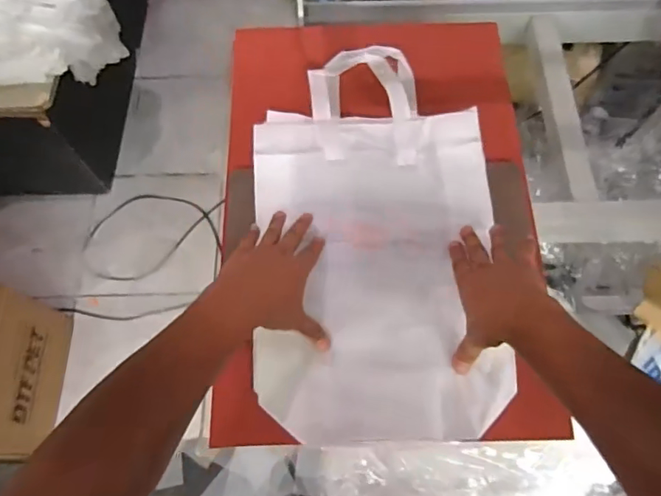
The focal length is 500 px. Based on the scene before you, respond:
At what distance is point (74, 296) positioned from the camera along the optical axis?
1488mm

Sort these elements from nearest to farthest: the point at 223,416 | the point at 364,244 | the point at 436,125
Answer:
1. the point at 223,416
2. the point at 364,244
3. the point at 436,125

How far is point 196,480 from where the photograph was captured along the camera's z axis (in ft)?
4.301

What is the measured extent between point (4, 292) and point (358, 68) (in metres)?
0.977

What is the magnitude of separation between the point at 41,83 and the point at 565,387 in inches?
53.20

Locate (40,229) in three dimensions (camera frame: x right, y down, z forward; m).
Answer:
(-0.864, -0.056, 1.500)

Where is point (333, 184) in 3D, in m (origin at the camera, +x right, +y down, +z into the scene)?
(0.003, -0.080, 0.641)

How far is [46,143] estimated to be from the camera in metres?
1.391

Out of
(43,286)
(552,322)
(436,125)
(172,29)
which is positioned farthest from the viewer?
(172,29)

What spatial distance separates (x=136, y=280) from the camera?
1.552m

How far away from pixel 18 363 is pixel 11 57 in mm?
738

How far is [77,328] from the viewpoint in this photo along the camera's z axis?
4.852ft

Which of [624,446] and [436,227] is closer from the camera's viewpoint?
[624,446]

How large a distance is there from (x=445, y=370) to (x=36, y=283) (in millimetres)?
1326

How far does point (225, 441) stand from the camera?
558mm

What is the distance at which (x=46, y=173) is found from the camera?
1.457 meters

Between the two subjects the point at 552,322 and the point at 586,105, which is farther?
the point at 586,105

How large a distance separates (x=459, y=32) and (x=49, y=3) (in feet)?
3.022

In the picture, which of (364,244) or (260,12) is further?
(260,12)

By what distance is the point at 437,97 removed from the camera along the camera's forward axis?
72.0cm

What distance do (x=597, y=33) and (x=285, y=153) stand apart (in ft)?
2.375

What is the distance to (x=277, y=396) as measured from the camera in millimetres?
555

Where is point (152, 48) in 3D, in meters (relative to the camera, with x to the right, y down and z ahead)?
(-0.686, -0.768, 1.941)
